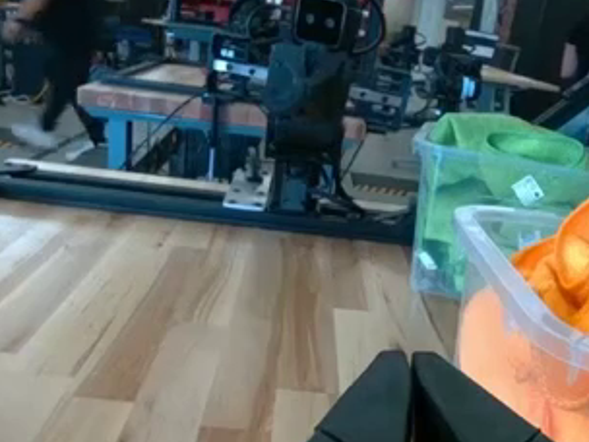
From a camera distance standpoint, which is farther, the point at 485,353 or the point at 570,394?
the point at 485,353

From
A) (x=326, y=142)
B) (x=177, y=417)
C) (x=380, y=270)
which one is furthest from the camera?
(x=326, y=142)

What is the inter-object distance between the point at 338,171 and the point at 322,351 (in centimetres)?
31.9

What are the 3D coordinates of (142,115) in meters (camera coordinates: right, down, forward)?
(-0.415, -0.288, 1.819)

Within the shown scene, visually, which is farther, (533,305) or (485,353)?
(485,353)

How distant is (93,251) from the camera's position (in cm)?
63.3

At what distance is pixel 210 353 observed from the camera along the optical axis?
0.468m

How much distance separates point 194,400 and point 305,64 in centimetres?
32.1

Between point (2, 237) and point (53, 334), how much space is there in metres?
0.211

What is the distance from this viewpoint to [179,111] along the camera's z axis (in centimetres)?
182.6

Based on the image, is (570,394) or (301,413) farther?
(301,413)

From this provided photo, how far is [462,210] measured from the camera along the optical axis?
1.188 feet

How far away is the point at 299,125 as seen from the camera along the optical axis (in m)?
0.729

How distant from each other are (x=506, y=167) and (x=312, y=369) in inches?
9.96

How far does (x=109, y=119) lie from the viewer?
5.996 ft

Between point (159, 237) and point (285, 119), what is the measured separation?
0.637ft

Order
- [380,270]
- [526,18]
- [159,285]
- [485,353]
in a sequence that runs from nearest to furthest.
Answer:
[485,353] → [159,285] → [380,270] → [526,18]

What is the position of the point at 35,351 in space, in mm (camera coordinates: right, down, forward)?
(-178, 91, 446)

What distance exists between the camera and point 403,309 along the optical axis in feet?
1.883

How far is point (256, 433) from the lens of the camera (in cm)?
38.0

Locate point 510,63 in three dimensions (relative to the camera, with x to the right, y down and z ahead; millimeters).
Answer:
(1149, -835, 3303)

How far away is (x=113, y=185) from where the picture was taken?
0.814 meters

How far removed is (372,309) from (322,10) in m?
0.277
